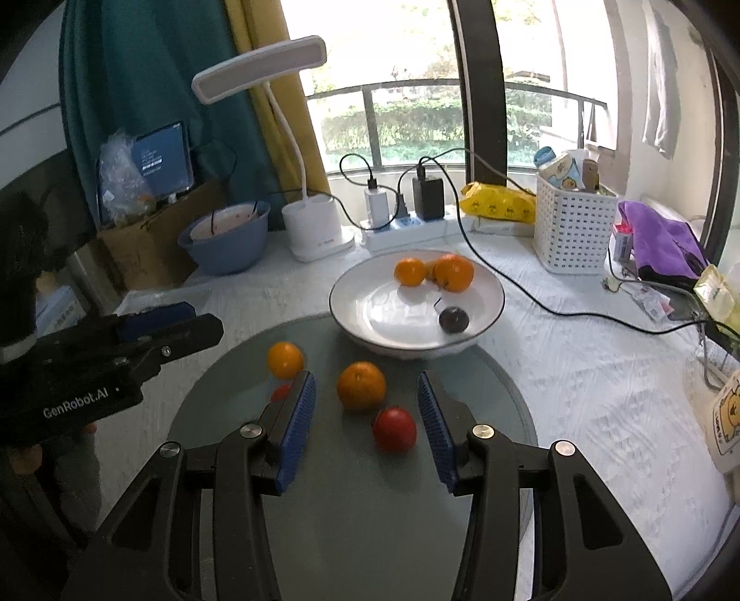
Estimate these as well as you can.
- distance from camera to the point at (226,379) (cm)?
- Roughly 25.6 centimetres from the viewpoint.
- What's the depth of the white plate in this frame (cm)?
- About 30.3 centimetres.
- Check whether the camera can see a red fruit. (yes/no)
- yes
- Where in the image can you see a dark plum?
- (453,319)
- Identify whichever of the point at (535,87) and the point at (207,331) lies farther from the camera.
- The point at (535,87) lies farther out.
